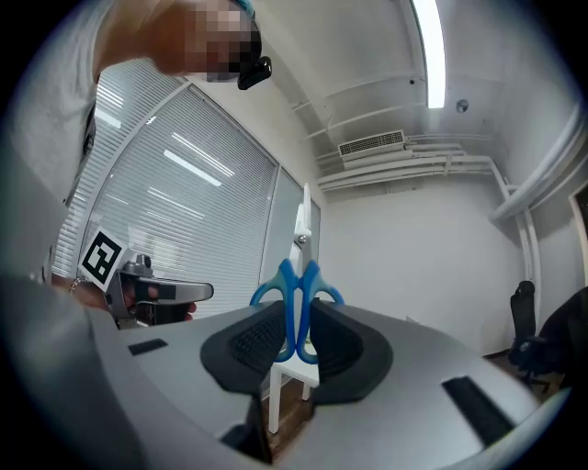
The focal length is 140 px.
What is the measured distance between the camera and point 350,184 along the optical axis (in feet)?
6.737

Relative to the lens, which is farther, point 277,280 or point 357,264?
point 357,264

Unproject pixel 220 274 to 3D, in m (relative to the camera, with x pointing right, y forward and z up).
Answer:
(-0.488, 0.815, -0.268)

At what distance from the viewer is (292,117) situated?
168.0cm

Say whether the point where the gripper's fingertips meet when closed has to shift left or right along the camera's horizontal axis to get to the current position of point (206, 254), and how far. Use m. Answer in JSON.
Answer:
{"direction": "left", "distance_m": 0.541}

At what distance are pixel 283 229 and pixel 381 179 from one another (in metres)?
1.646

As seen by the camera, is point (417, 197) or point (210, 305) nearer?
point (210, 305)

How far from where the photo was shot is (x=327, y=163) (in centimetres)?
226.2

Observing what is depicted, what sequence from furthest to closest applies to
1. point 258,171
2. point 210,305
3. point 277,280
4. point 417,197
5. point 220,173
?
point 417,197, point 258,171, point 220,173, point 210,305, point 277,280

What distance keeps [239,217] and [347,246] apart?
1.671m

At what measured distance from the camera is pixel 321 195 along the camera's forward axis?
225.0 cm

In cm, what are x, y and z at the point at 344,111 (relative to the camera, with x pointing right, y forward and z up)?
(68.6, 156.3, 176.5)

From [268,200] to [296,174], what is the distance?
2.146 feet

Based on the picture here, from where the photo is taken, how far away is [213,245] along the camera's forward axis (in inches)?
31.33

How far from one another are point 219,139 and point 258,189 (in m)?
0.502

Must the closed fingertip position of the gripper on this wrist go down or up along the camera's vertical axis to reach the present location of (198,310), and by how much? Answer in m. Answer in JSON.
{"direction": "down", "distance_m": 0.409}

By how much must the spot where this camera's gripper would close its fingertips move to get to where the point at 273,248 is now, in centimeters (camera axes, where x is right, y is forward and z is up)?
(-19.8, 111.1, -7.8)

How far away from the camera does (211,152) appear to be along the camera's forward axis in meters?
0.782

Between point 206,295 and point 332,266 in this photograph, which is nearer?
point 206,295

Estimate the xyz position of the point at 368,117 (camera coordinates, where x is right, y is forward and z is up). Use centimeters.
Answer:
(103.8, 151.0, 167.6)

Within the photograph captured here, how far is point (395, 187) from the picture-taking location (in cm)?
192.6

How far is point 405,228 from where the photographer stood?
5.504ft

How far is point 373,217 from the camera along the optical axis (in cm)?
199.4

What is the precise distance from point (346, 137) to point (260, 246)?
2.185m

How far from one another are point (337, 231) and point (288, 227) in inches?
44.31

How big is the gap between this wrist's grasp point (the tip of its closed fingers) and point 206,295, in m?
0.129

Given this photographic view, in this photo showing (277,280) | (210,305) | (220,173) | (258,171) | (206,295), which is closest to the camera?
(277,280)
